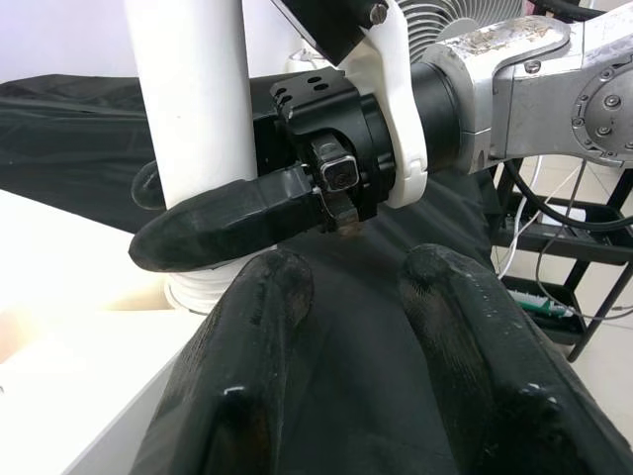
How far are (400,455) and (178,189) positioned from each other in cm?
12.7

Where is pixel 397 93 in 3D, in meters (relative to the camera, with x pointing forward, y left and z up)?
(0.133, -0.024, 0.047)

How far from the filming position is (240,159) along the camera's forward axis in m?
0.142

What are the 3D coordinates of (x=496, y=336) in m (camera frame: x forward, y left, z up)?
(0.060, -0.026, -0.015)

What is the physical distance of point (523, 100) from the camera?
0.512 ft

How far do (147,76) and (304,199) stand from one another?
6.4 cm

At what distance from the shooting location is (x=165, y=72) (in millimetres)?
126

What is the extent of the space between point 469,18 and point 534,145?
0.428 m

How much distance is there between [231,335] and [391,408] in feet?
0.412

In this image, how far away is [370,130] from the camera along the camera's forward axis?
139 mm

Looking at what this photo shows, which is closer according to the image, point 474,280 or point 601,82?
point 474,280

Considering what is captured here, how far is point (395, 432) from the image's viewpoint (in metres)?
0.158

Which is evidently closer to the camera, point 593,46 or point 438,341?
point 438,341

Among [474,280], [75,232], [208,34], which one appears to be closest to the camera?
[474,280]

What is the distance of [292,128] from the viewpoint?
0.455 feet

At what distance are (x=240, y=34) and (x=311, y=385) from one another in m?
0.139

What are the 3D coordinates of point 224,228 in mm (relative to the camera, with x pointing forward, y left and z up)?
(127, 31, 2)

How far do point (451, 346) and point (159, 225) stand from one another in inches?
4.11

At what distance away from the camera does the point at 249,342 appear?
61mm

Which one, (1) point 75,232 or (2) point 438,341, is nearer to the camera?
(2) point 438,341

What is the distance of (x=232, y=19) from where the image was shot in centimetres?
12.5

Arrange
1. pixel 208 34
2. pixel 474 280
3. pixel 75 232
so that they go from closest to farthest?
pixel 474 280, pixel 208 34, pixel 75 232

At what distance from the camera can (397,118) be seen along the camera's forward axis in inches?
5.32
